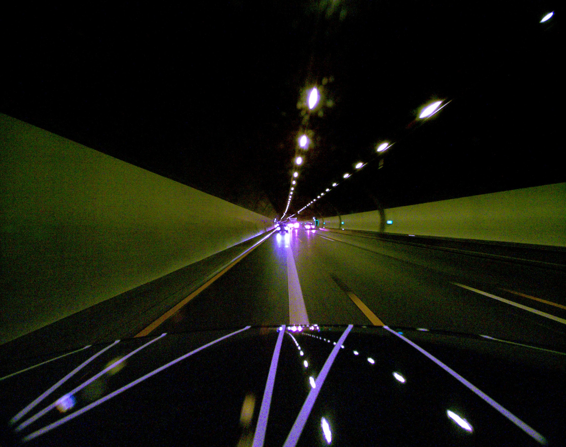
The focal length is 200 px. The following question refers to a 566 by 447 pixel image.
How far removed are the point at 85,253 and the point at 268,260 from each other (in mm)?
6262

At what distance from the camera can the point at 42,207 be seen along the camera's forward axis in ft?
10.4

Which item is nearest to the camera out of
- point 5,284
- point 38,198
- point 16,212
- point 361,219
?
point 5,284

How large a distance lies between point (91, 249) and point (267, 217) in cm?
3918

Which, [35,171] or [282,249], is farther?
[282,249]

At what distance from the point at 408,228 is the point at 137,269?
23109 millimetres

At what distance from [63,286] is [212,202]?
7.22m

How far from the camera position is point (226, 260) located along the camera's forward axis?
898cm

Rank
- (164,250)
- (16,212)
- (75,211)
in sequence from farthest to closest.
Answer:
(164,250) > (75,211) > (16,212)

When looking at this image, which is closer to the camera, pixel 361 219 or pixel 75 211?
pixel 75 211

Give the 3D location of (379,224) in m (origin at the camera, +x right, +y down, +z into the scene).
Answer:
(13.11, -0.14, 27.34)

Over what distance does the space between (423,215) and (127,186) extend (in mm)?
21714

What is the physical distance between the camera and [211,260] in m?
8.84

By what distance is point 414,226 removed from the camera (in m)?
19.8

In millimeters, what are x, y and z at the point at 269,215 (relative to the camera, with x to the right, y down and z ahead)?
(-3223, -2328, 43319)

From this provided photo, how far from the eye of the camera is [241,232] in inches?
665

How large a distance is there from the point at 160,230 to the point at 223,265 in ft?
8.81

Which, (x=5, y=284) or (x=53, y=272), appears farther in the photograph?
(x=53, y=272)

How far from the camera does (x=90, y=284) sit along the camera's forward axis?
3.79 m

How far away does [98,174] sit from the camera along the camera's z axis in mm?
4059

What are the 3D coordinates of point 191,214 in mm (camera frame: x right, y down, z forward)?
(-3823, -479, 8228)

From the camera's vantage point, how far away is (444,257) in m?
9.20

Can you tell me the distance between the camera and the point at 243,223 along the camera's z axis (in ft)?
60.3
